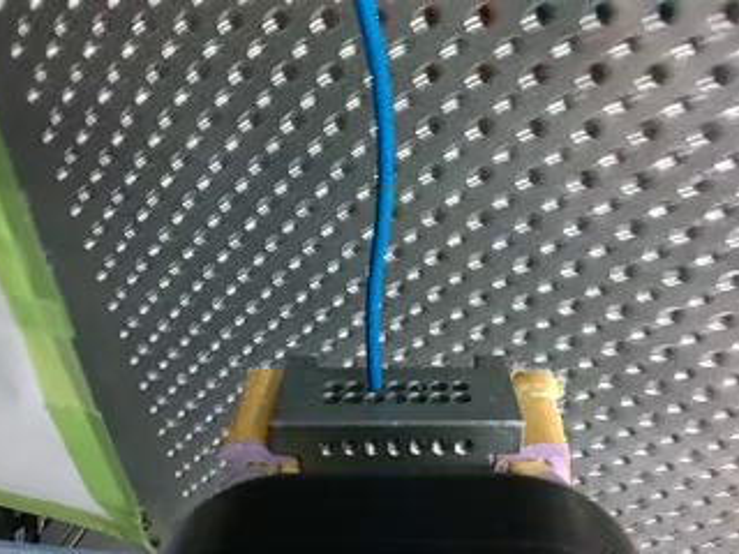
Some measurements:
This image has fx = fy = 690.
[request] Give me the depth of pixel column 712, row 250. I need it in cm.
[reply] 26.8
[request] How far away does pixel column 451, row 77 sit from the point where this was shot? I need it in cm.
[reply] 26.3
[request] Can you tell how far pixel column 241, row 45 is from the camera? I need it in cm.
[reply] 28.4
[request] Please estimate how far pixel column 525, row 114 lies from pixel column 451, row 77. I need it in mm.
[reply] 31
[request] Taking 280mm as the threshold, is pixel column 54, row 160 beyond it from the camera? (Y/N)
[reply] Y
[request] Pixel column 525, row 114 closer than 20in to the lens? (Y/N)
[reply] Y
